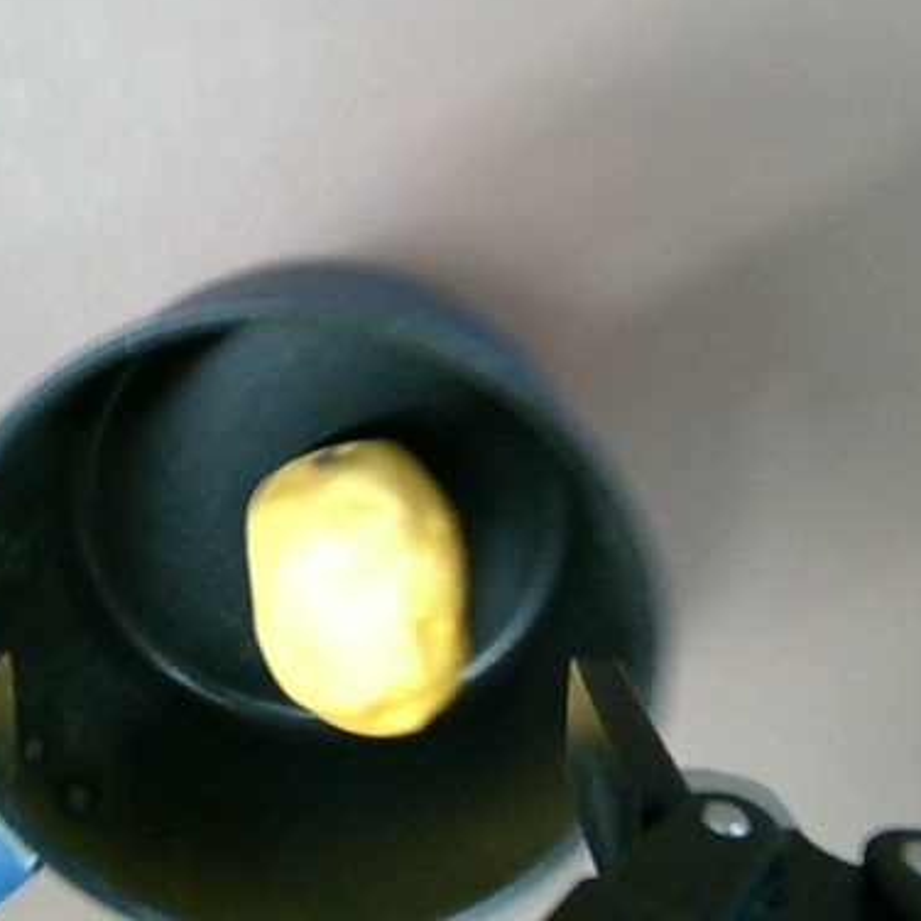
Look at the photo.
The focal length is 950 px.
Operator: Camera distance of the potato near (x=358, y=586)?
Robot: about 243 mm
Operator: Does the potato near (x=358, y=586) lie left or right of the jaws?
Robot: right
